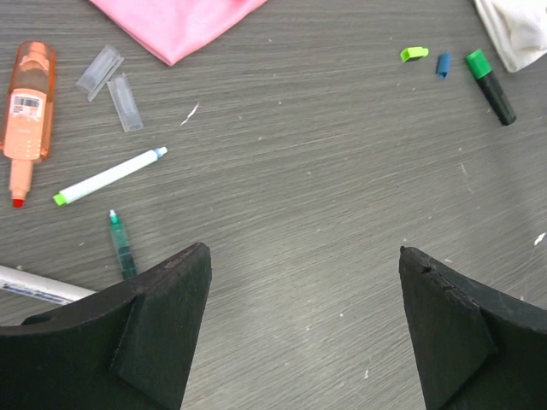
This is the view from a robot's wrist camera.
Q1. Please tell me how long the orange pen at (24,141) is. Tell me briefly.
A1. I'd guess 0.115 m.

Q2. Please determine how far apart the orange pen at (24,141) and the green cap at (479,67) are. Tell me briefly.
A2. Estimated: 0.480 m.

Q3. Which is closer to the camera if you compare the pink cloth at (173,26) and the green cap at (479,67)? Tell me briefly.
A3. The nearer one is the pink cloth.

